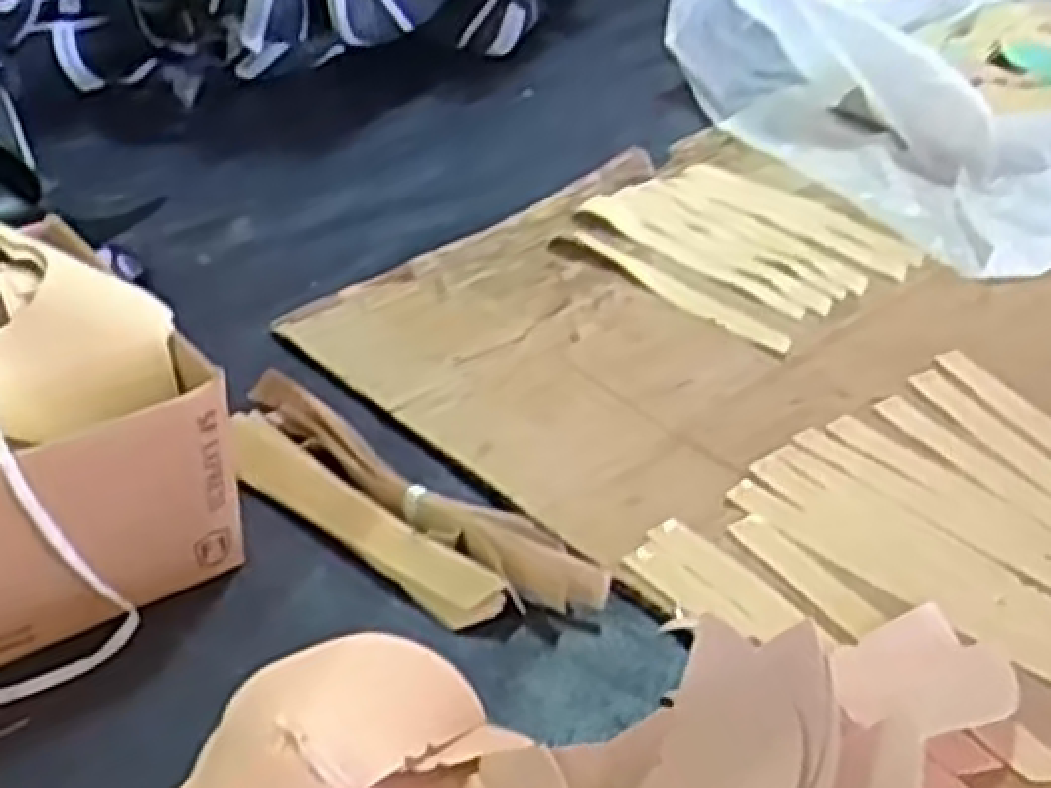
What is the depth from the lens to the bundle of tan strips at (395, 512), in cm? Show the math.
Opposite edges: (239, 412), (588, 619)
Physical size across the view ≈ 18.6 cm
Apparent size = √((588 - 239)² + (619 - 412)²) = 406 px
Focal length ≈ 1260 px
Depth = focal length · physical size / apparent size = 1260 · 18.6 / 406 = 57.7 cm
